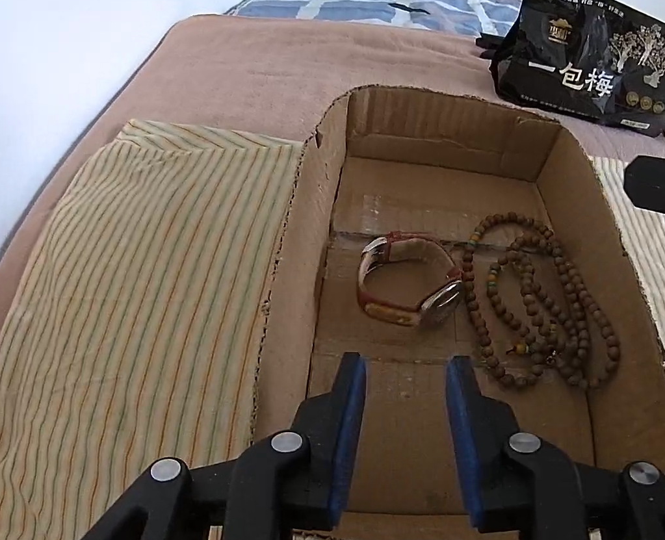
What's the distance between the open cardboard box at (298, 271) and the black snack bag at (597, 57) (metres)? Roughly 0.388 metres.
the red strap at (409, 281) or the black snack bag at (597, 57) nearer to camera The red strap sits closer.
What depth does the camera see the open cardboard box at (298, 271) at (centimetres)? It's roughly 19.2 centimetres from the lens.
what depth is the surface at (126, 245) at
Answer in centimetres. Roughly 24.7 centimetres.
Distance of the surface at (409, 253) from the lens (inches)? Around 9.2 inches.
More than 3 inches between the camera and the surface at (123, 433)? Yep.
